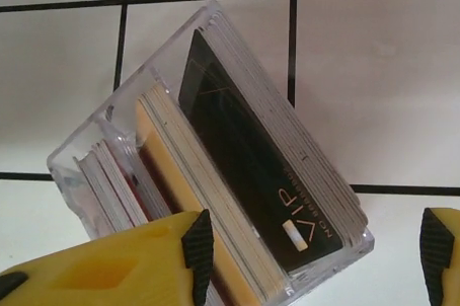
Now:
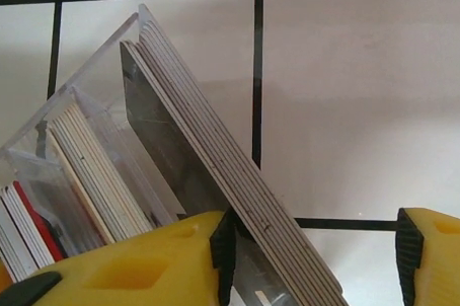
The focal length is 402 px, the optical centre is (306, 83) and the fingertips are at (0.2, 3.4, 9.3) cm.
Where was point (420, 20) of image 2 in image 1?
[430, 19]
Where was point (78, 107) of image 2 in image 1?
[160, 82]
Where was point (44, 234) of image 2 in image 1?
[129, 182]
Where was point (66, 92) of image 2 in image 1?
[146, 71]
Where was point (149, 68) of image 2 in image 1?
[220, 51]
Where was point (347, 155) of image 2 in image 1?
[365, 131]
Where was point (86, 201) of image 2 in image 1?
[167, 157]
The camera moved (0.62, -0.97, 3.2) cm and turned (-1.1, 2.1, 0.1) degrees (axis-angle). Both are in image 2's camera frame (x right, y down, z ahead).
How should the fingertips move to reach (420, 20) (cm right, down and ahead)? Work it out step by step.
In image 1: (430, 19)
Lens distortion: small
With the camera's turn undone = (430, 19) rotated by (1.1, -2.1, -0.1) degrees = (414, 12)
Parallax in y = 12 − 20 = -8 px, too small to triangulate
Depth by eye ≈ 16.5 cm
Right of the camera = (x − centre x) × depth / focal length = (420 − 306) × 16.5 / 402 = 4.7 cm
Down from the camera = (y − centre y) × depth / focal length = (20 − 83) × 16.5 / 402 = -2.6 cm
Offset = (right, down, depth) − fingertips = (4.7, -2.6, 16.5) − (0.2, 3.4, 9.3) = (4.5, -6.0, 7.2) cm
Between the fingers? no
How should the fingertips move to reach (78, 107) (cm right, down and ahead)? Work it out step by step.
In image 1: (160, 82)
Lens distortion: small
With the camera's turn undone = (160, 82) rotated by (1.1, -2.1, -0.1) degrees = (143, 74)
Parallax in x = 143 − 78 = 65 px
Pixels from centre = 143 − 306 = -163 px
Depth = (focal length × move right − pixels from centre × move ahead) / parallax = (402 × 0.62 − (-163) × 3.2) / 65 = (249.24 − (-521.6)) / 65 = 770.84 / 65 = 11.9 cm
Right of the camera = (x − centre x) × depth / focal length = (78 − 306) × 11.9 / 402 = -6.7 cm
Down from the camera = (y − centre y) × depth / focal length = (107 − 83) × 11.9 / 402 = 0.7 cm
Offset = (right, down, depth) − fingertips = (-6.7, 0.7, 11.9) − (0.2, 3.4, 9.3) = (-6.9, -2.7, 2.6) cm
Between the fingers? no
